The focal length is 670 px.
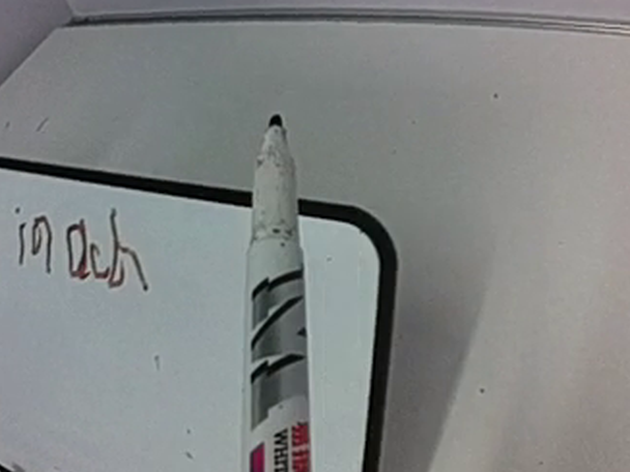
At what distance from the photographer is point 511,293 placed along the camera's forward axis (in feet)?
1.343

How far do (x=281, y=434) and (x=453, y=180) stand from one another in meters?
0.411

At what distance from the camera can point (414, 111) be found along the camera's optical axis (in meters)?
0.544

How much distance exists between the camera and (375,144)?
0.531 metres

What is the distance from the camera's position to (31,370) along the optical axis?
34.9 cm

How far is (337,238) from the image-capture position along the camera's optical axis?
9.50 inches

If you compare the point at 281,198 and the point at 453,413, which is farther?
the point at 453,413

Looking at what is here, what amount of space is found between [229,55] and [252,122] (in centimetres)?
13.0

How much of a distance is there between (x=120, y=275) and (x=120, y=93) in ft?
1.463

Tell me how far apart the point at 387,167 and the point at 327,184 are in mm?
48

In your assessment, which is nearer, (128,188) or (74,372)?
(128,188)

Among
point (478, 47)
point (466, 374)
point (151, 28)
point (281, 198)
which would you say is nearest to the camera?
point (281, 198)

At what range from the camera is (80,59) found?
782 millimetres

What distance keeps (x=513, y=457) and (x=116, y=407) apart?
0.213 metres

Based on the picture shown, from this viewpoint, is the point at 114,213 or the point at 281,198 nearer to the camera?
the point at 281,198

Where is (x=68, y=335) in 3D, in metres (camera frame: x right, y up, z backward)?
(-0.127, -0.053, -0.328)

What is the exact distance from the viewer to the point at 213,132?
0.601 meters

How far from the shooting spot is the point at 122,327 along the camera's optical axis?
1.007ft

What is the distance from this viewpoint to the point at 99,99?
2.290 ft

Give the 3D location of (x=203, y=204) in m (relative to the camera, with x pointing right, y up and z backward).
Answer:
(-0.045, 0.013, -0.267)

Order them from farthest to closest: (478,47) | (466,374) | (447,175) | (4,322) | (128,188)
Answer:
(478,47) > (447,175) > (466,374) > (4,322) > (128,188)

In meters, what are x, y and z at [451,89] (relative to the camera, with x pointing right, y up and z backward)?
(0.116, 0.123, -0.548)

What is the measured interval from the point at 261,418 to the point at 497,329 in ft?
1.072
